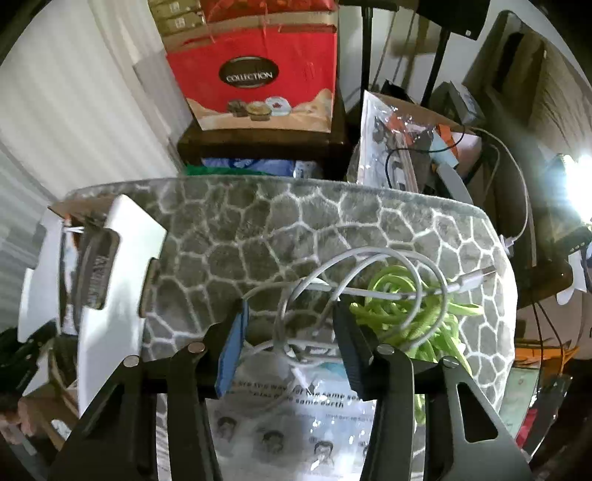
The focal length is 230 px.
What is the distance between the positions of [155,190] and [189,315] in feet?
0.452

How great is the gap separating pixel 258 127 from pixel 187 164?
0.793 ft

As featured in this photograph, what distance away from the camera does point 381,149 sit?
403mm

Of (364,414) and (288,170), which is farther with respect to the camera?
(288,170)

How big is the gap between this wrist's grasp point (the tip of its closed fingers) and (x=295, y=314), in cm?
2.7

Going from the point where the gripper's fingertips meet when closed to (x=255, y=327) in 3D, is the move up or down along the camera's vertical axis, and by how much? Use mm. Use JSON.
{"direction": "down", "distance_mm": 22}

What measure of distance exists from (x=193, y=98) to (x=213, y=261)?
0.441 metres

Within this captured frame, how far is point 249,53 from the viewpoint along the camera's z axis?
293 millimetres

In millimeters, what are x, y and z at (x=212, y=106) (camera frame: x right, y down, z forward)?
(-178, -316, 424)

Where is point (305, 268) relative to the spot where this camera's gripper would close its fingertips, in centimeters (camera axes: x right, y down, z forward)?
(0.9, -2.0, 3.6)

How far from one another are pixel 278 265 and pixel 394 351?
4.32 inches

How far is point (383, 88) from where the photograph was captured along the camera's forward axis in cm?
61.4

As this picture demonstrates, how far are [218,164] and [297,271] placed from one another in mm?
536

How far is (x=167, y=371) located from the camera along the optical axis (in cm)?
6.7

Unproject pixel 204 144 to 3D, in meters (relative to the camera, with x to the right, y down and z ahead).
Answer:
(-0.215, -0.252, 0.501)

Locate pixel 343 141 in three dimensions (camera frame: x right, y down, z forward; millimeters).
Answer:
(116, -231, 458)

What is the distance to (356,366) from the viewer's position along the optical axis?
0.243ft

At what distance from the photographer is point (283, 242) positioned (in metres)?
0.173

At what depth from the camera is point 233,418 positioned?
4.92 inches

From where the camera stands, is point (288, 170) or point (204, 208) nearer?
point (204, 208)

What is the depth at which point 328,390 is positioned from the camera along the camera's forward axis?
0.423 ft

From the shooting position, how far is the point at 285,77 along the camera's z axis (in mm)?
345

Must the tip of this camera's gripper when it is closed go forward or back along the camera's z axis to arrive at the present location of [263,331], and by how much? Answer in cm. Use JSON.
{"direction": "forward", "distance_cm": 2.1}

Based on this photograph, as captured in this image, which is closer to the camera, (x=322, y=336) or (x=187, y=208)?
(x=322, y=336)

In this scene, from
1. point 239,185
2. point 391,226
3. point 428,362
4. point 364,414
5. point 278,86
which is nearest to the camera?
point 428,362

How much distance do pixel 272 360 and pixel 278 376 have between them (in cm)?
1.2

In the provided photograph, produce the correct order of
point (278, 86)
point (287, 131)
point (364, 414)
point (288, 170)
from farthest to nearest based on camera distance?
point (288, 170) > point (287, 131) > point (278, 86) > point (364, 414)
